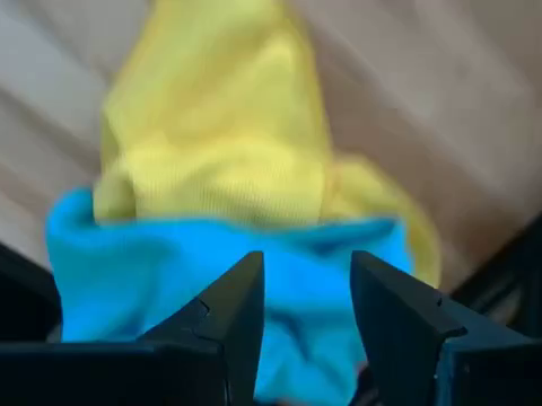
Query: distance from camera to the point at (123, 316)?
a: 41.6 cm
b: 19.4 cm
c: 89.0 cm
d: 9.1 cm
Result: b: 19.4 cm
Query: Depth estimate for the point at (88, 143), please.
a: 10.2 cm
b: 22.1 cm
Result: b: 22.1 cm
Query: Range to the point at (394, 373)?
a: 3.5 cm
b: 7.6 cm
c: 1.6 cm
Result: b: 7.6 cm
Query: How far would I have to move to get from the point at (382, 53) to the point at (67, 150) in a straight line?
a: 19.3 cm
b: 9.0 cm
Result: a: 19.3 cm
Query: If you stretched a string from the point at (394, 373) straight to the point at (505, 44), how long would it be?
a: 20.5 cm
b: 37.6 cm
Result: a: 20.5 cm
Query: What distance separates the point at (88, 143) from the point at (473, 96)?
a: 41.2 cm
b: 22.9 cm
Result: b: 22.9 cm
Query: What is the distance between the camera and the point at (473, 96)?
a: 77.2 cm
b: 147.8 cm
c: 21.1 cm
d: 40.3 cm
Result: c: 21.1 cm
